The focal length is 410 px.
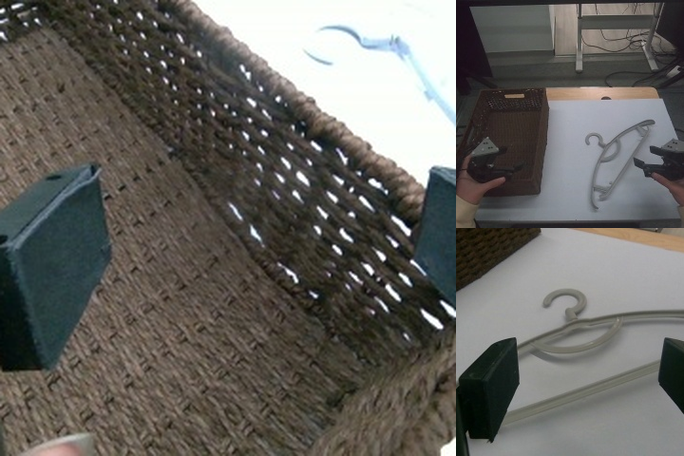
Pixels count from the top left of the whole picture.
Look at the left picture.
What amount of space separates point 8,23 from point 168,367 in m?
0.293

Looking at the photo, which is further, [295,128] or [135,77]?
[135,77]

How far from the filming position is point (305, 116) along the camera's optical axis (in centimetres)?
15.4

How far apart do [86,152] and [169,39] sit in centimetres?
10.6

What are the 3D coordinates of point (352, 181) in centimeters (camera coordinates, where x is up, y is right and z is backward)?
(1.7, 4.6, -15.3)

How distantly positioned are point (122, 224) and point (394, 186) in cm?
16.6

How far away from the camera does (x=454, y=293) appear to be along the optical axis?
0.091 meters

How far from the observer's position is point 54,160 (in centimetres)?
27.3

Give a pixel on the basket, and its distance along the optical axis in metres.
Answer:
[122,314], 0.223 metres

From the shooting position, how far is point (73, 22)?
0.997 ft

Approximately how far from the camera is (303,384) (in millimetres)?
211

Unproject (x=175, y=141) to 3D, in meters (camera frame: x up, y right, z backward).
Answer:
(0.056, -0.034, -0.270)

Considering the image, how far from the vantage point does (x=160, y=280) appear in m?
0.235

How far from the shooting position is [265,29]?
1.196 ft

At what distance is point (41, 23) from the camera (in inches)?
13.12

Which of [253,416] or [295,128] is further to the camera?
[253,416]

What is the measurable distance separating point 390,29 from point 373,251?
30.5 centimetres

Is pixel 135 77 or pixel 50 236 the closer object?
pixel 50 236
